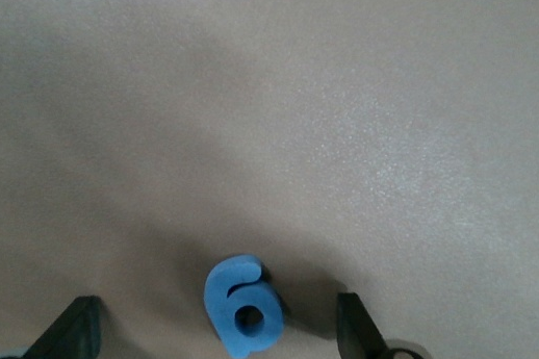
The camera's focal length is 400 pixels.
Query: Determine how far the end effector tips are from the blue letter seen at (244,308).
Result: Approx. 2.3 cm
